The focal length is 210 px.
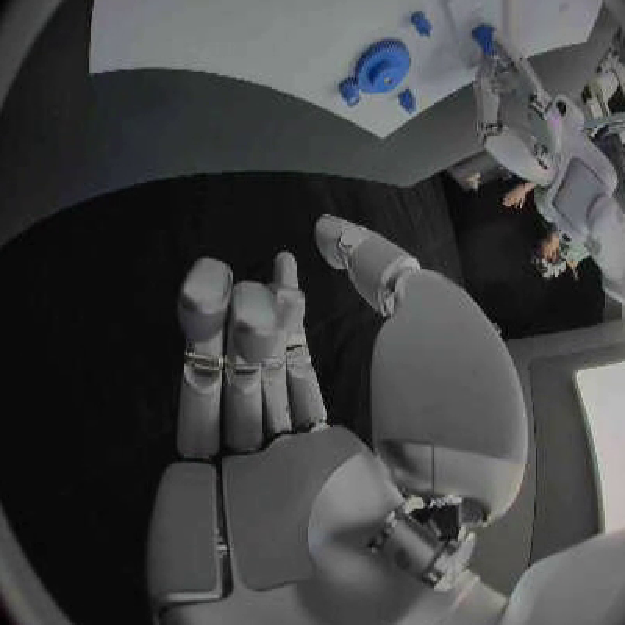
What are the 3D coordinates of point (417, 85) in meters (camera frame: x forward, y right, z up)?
(0.189, 0.132, 0.237)

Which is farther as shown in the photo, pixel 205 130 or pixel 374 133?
pixel 374 133

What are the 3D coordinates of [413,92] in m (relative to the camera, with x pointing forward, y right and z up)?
(0.204, 0.132, 0.239)

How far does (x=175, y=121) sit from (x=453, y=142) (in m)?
0.588

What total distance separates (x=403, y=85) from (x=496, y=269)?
2817mm

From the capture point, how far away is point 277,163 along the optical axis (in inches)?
11.88

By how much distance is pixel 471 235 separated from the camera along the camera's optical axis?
6.969 ft

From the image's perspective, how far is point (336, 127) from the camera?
0.850ft

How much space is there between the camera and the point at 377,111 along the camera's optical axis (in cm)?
23.6

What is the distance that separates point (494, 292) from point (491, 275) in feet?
0.604

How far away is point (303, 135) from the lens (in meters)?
0.254

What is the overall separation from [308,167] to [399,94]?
189 mm

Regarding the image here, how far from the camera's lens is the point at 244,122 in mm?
192

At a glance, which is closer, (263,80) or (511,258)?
(263,80)

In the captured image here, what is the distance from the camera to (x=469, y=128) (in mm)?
326

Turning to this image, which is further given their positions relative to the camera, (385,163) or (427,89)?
(385,163)

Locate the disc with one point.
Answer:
(378, 69)

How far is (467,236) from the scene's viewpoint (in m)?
2.162
